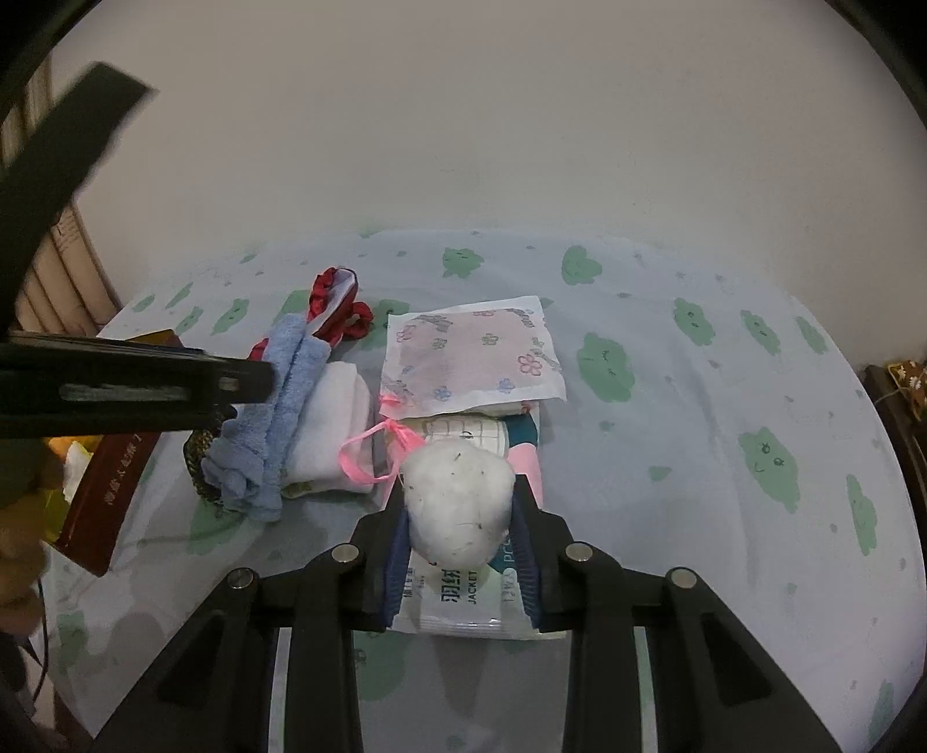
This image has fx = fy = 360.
Operator: If I tell someone to run a cable straight from the camera to one object, which needs less cable, the white fluffy ball or the flowered sachet near [473, 359]?
Robot: The white fluffy ball
Operator: Would `dist(the white fluffy ball) > dist(the flowered sachet near [473, 359])` evaluate to true, with dist measured from the camera?
Robot: No
Operator: If the photo is trimmed a little at a time from the top, which of the white wipes packet near [464, 603] or the flowered sachet near [473, 359] gets cut off first?
Robot: The flowered sachet
Operator: If you convert top-origin pixel y to y-up coordinates using y' = height - y, which has the larger y', the white fluffy ball or the flowered sachet near [473, 359]?
Robot: The flowered sachet
